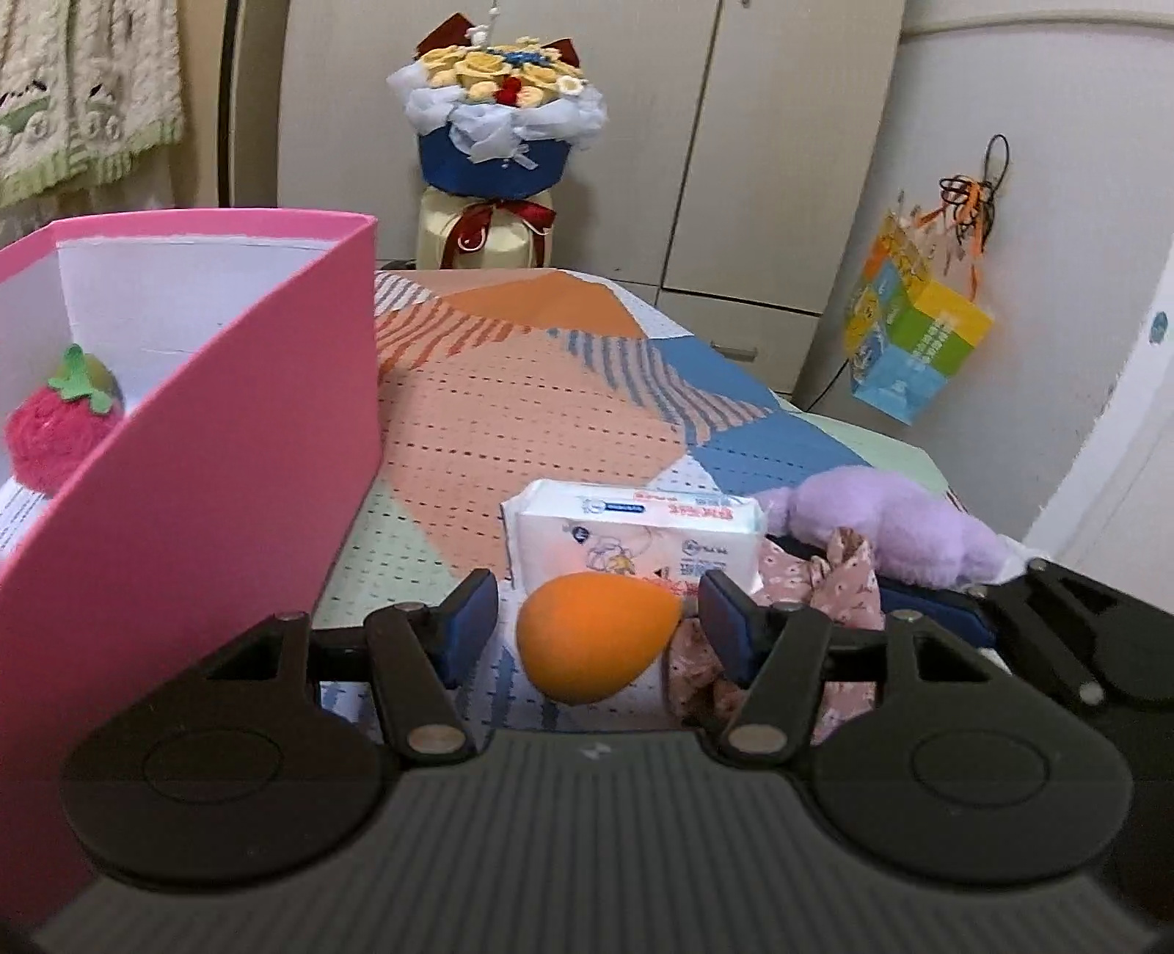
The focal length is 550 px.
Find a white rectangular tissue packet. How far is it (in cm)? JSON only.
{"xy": [666, 538], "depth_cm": 17.1}
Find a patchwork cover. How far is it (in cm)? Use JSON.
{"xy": [511, 382], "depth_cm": 26.2}
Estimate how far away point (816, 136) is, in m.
0.797
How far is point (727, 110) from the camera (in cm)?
76.8
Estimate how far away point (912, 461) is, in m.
0.343
